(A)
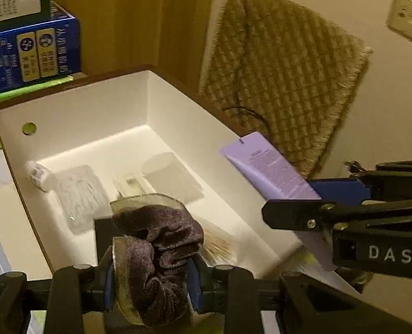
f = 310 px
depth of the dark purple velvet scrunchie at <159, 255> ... 13 cm
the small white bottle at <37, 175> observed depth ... 38 cm
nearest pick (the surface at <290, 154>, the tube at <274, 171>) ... the tube at <274, 171>
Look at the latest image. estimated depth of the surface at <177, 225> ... 13 cm
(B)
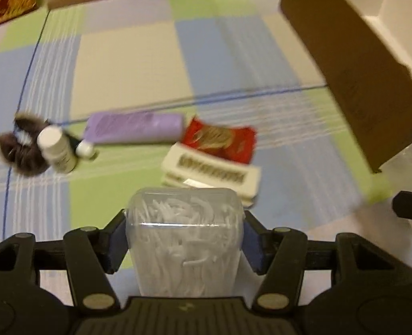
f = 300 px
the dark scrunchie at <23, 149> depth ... 26 cm
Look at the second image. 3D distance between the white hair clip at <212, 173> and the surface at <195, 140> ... 5 cm
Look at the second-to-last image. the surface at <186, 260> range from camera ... 13 cm
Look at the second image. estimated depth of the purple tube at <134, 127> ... 29 cm
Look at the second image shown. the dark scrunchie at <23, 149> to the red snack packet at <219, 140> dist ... 20 cm
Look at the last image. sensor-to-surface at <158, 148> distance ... 30 cm
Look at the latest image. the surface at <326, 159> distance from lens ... 31 cm
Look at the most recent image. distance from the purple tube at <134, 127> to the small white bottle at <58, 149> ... 8 cm
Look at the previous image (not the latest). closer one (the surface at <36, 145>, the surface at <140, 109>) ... the surface at <36, 145>
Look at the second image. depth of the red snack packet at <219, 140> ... 28 cm
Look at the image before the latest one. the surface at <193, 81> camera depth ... 102 cm
